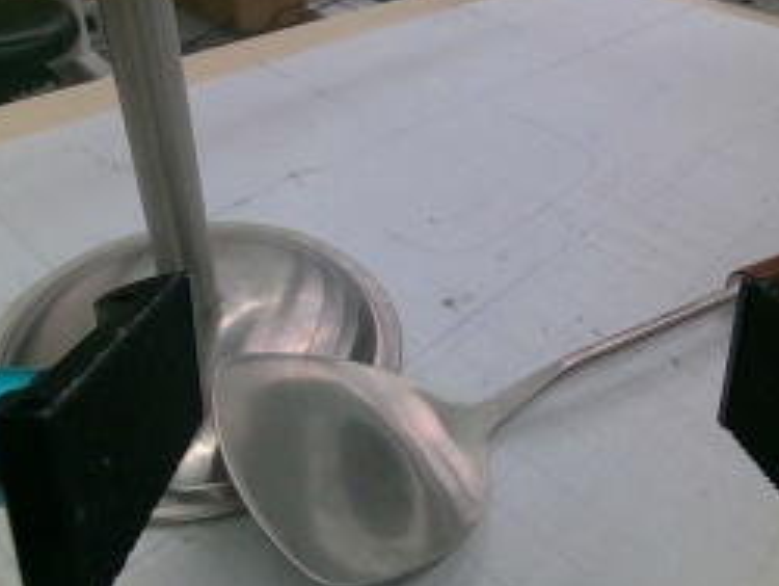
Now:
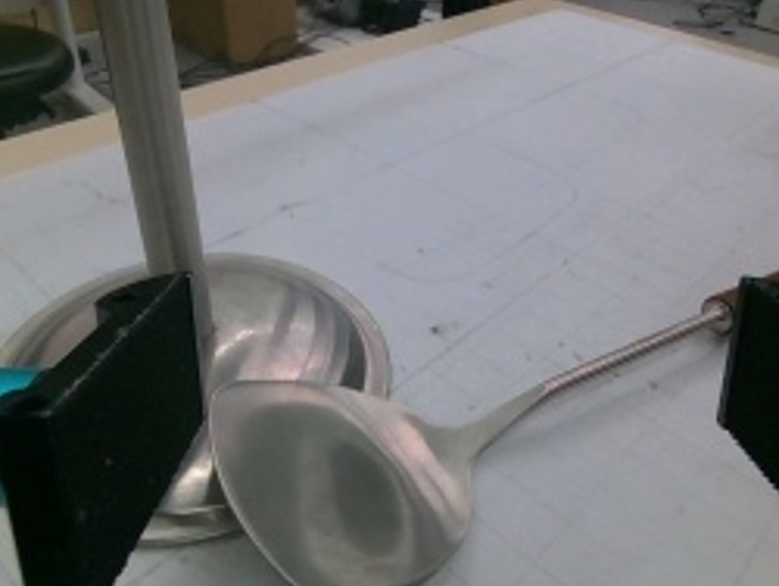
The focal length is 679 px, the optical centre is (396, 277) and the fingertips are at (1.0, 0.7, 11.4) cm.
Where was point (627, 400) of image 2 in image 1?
[648, 377]
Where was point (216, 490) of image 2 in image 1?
[220, 468]
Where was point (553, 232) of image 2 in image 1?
[570, 202]
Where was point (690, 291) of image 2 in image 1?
[713, 265]
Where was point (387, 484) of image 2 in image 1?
[399, 463]
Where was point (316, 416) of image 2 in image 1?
[324, 391]
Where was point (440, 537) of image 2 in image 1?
[454, 518]
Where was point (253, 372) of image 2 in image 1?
[260, 345]
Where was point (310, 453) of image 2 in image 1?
[317, 430]
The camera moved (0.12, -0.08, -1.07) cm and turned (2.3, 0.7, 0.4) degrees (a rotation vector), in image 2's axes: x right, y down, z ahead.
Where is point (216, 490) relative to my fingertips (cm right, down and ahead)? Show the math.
Match in image 1: (220, 468)
Lens distortion: small, but the parallax is too slight for a reliable depth
Depth ~ 20.8 cm
Right of the camera = (x - centre x) * depth / focal length = (216 - 396) * 20.8 / 679 = -5.5 cm
Down from the camera = (y - centre y) * depth / focal length = (490 - 277) * 20.8 / 679 = 6.5 cm
From the fingertips = (right, down, depth) - fingertips = (-5.5, 6.5, 20.8) - (1.0, 0.7, 11.4) = (-6.5, 5.8, 9.4) cm
Would closing now pinch that exact spot? no
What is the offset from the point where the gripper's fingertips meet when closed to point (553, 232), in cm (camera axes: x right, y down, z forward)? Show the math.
Match in image 1: (570, 202)
Lens distortion: small
Without the rotation = (570, 202) rotated by (-2.3, -0.7, -0.4) degrees = (560, 228)
Shift in x = 560 - 553 = 7 px, too small to triangulate
Depth ~ 35.5 cm
Right of the camera = (x - centre x) * depth / focal length = (553 - 396) * 35.5 / 679 = 8.2 cm
Down from the camera = (y - centre y) * depth / focal length = (232 - 277) * 35.5 / 679 = -2.4 cm
From the fingertips = (right, down, depth) - fingertips = (8.2, -2.4, 35.5) - (1.0, 0.7, 11.4) = (7.2, -3.1, 24.1) cm
Would closing now pinch that exact spot? no
